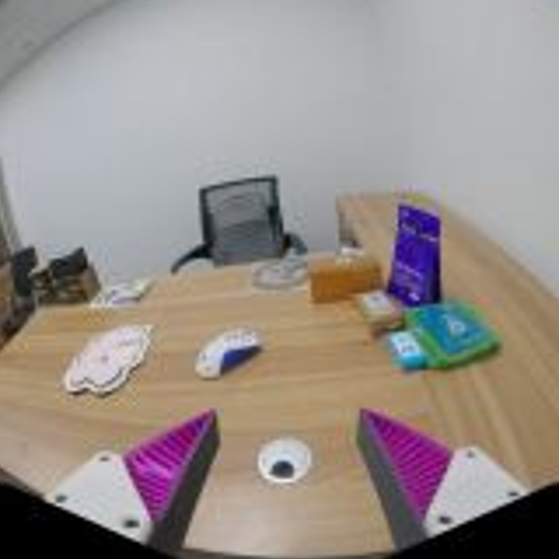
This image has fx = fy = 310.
- Which is the more distant of the cardboard box near (344,270) and the wooden conference table near (309,396)?
1. the cardboard box
2. the wooden conference table
- 1.
- So how far away from us is the black office chair near (239,225) in this picture?
1. 2925 mm
2. 677 mm
3. 1407 mm
4. 6079 mm
- 3.
- Find the depth of the surface at (218,82).
1. 1059 mm
2. 1531 mm
- 2.
